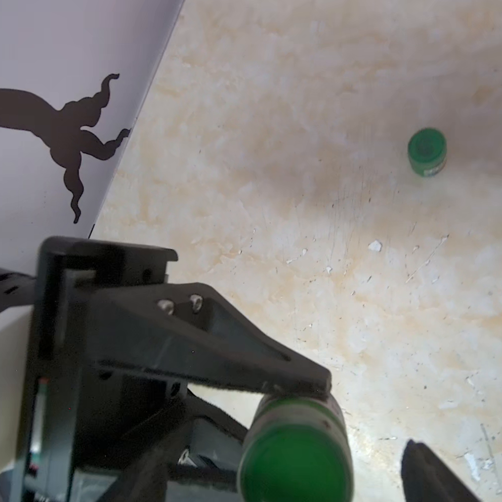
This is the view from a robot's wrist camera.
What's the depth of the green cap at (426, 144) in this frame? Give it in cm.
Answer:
approx. 31.4 cm
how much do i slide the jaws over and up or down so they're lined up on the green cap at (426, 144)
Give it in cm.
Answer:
13.1 cm to the right and 4.5 cm up
